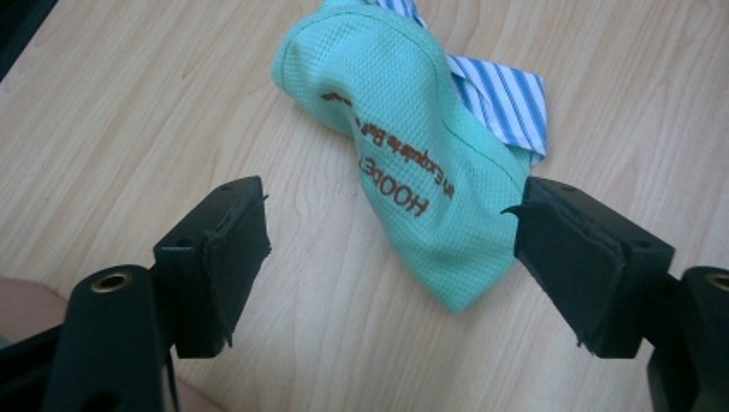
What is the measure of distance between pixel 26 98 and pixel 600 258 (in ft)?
1.397

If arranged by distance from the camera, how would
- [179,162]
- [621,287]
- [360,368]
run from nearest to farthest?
[621,287] → [360,368] → [179,162]

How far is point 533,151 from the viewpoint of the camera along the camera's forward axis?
0.198 m

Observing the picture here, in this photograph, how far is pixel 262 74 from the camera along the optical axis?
10.35 inches

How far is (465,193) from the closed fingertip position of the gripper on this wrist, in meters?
0.071

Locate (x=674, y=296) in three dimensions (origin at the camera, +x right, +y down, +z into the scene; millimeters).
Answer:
(57, 17, 67)

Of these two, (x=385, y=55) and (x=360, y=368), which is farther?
(x=360, y=368)

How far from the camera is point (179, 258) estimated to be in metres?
0.069

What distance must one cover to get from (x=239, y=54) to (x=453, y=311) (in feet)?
0.759

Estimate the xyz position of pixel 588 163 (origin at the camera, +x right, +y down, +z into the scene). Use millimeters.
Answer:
(119, -22, 195)

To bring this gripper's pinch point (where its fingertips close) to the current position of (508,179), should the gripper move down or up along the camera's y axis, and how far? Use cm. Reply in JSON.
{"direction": "up", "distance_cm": 1.9}

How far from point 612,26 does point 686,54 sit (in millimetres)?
40

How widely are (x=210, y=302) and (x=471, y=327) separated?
0.484 feet

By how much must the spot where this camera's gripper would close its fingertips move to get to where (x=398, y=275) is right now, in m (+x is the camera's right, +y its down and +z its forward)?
(0.008, 0.031, 0.090)

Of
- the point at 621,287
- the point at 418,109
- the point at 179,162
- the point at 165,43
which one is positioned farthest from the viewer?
the point at 165,43

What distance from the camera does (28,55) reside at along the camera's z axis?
33.2 cm

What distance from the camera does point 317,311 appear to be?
0.677ft

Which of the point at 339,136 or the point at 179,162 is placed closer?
the point at 339,136

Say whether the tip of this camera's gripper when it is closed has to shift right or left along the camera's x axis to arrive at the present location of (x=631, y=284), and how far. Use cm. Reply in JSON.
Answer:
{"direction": "right", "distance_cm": 4.0}

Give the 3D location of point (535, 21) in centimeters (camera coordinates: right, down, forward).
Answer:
(10.5, -11.2, 22.5)

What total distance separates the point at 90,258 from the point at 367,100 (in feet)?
0.738

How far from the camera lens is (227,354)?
8.32 inches

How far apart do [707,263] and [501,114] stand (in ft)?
0.387

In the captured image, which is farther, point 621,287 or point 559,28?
point 559,28

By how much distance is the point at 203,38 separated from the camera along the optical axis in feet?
0.941

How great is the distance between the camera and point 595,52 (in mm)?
211

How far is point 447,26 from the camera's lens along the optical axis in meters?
0.238
